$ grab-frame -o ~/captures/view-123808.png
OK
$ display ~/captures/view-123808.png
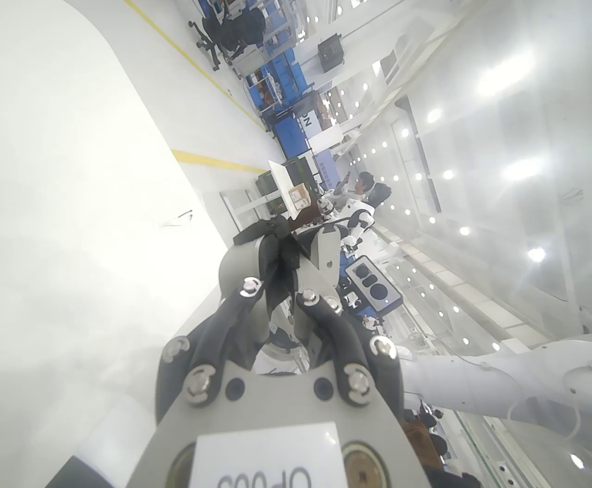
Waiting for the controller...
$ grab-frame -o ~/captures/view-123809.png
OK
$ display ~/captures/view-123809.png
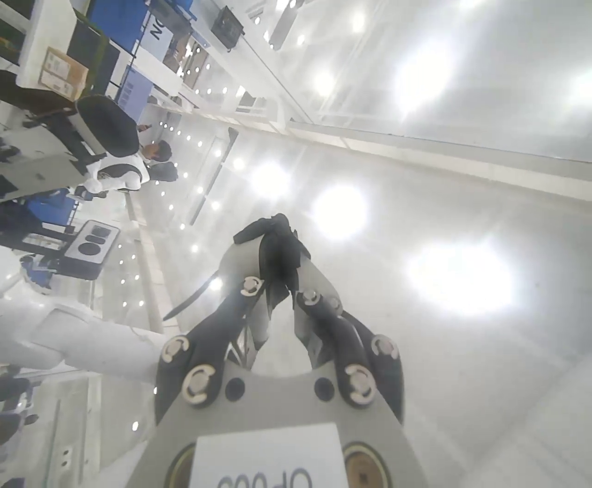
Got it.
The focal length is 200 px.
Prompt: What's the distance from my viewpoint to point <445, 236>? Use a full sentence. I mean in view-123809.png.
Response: The camera sees point <445, 236> at a depth of 11.6ft.

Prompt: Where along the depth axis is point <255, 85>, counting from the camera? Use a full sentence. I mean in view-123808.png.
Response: From where the picture was taken, point <255, 85> is about 15.6ft away.

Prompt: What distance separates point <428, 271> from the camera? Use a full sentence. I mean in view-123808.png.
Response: The distance from the camera to point <428, 271> is 19.0ft.

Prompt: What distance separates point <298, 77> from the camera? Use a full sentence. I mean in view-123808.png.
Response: The distance between the lens and point <298, 77> is 15.2ft.

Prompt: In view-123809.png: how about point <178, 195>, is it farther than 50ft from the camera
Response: no

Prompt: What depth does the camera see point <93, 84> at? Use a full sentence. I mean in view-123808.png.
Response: The distance between the lens and point <93, 84> is 1.2ft.

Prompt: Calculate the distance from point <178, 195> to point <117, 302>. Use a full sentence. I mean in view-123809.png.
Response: The 3D distance between point <178, 195> and point <117, 302> comes to 11.4ft.

